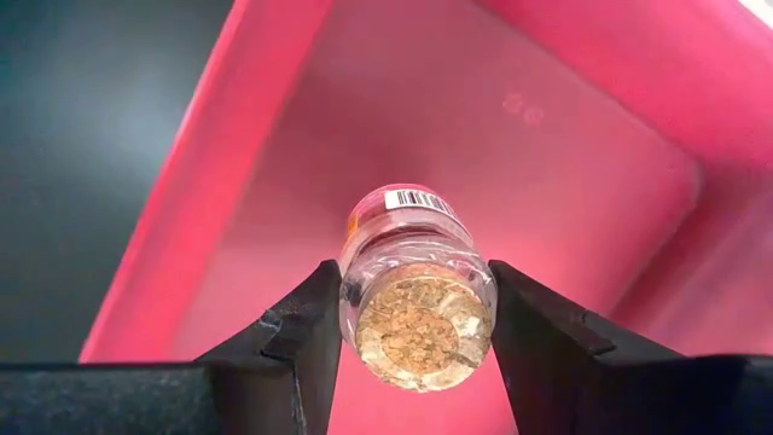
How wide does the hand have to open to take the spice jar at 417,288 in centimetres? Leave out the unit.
3.6

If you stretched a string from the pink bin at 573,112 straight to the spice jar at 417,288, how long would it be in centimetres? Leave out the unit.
10.9

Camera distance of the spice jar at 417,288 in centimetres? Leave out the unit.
8.5

